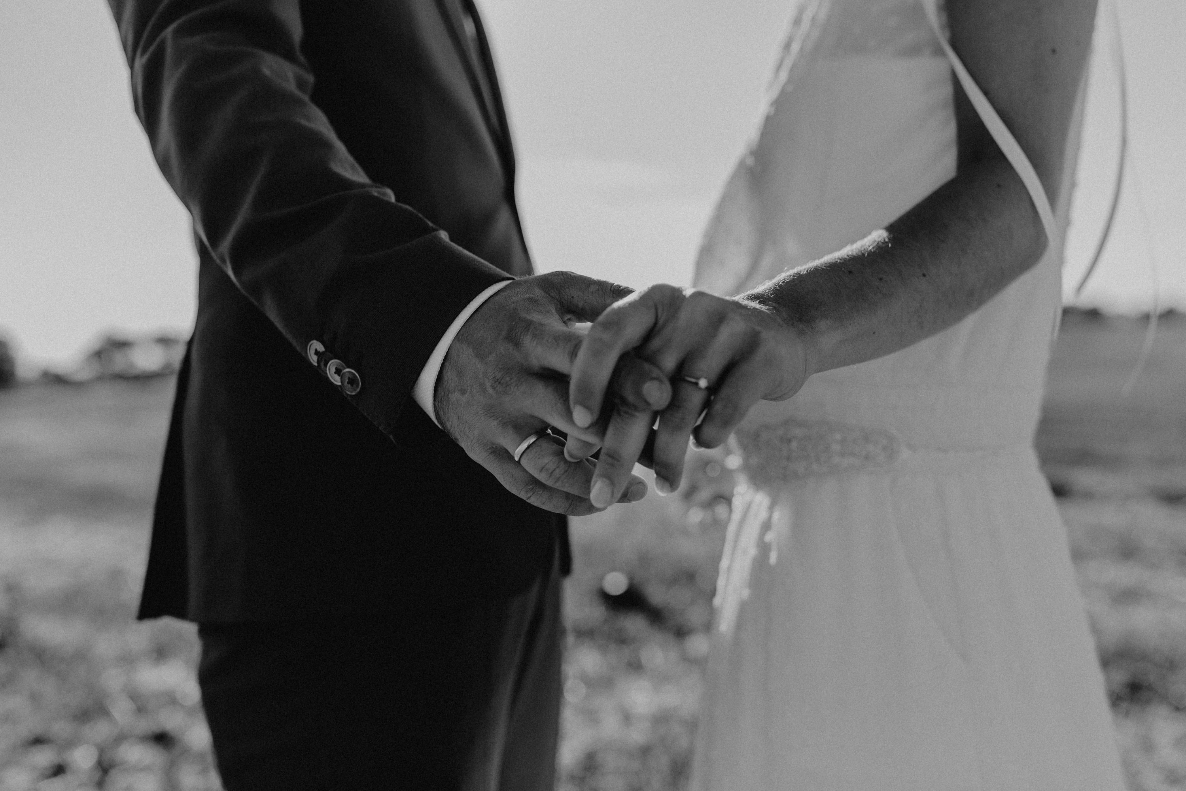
Camera distance of the white shirt cuff? Round it. Answer in a sentence. The image puts the white shirt cuff at a depth of 82 cm.
